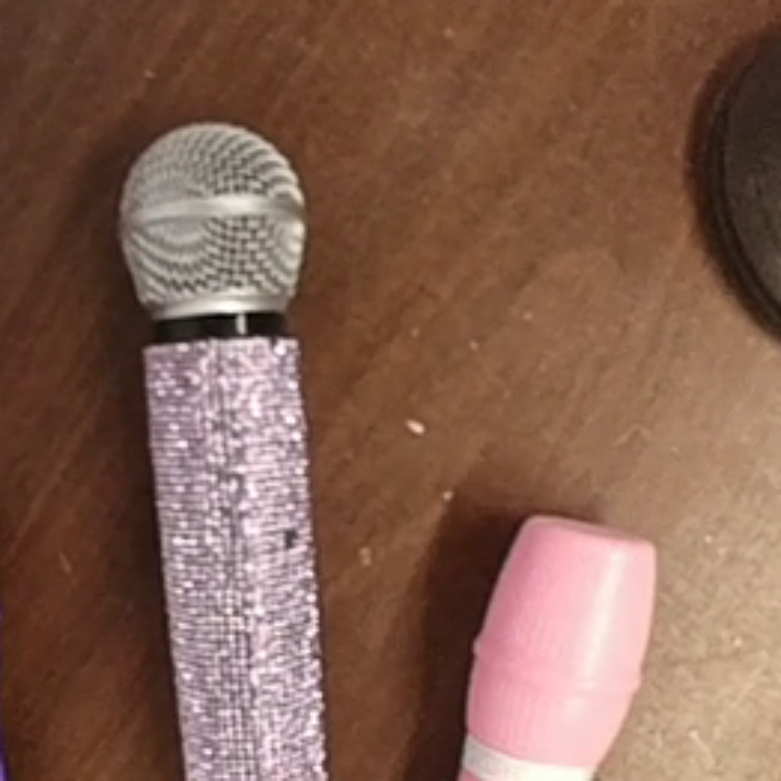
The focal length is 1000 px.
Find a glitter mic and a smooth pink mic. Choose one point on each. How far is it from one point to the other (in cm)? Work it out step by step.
Glitter mic: pixel (236, 597), depth ≈ 24.2 cm
Smooth pink mic: pixel (529, 776), depth ≈ 23.1 cm
Offset in the image plane ≈ 8.8 cm
Depth offset = 24.2 - 23.1 = 1.1 cm
Total distance = √(offset in the image plane² + depth offset²) = √(8.8² + 1.1²) = 8.9 cm
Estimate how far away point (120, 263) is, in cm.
29.8
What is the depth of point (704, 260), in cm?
27.9
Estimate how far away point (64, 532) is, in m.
0.290
